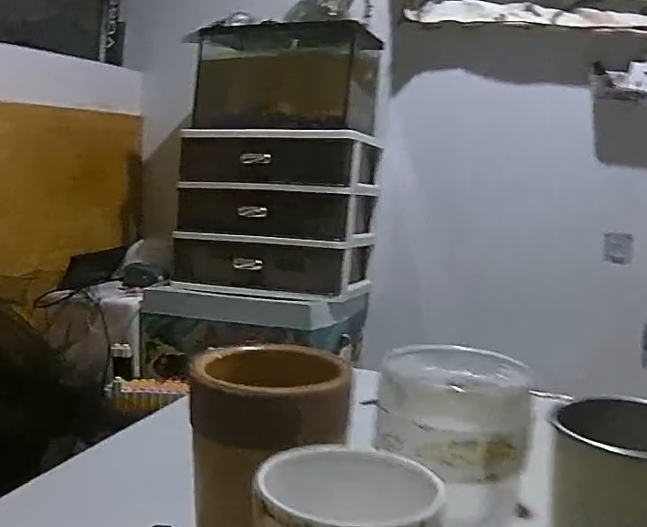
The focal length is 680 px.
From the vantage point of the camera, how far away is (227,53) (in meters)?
1.23

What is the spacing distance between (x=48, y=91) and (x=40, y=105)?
37 millimetres

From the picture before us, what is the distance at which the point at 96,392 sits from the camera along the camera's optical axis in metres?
0.95

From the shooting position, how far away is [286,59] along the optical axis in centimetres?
118.4

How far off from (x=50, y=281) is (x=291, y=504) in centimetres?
113.1

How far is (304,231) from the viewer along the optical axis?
114.8 cm

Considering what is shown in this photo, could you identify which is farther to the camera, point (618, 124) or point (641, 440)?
point (618, 124)

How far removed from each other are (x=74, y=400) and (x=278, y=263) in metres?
0.42

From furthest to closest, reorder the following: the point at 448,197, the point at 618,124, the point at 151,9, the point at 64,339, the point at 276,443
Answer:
1. the point at 151,9
2. the point at 448,197
3. the point at 618,124
4. the point at 64,339
5. the point at 276,443

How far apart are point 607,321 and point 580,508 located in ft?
3.32

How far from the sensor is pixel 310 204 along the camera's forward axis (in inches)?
44.95

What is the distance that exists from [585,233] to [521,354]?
26.1cm

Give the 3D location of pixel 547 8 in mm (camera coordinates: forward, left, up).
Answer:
(1141, -391, 478)

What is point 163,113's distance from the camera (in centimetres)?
146.9

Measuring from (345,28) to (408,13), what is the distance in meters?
0.17

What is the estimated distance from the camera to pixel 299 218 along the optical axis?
114.9 centimetres

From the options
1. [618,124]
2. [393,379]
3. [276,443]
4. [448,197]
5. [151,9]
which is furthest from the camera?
[151,9]

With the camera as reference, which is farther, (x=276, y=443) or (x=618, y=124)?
(x=618, y=124)

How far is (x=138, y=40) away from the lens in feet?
4.83

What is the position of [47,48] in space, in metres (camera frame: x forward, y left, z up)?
(1.260, 0.560, 0.447)

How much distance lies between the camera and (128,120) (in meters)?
1.44

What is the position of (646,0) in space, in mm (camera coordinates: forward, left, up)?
(1076, -561, 500)

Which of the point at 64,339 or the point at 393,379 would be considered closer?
the point at 393,379
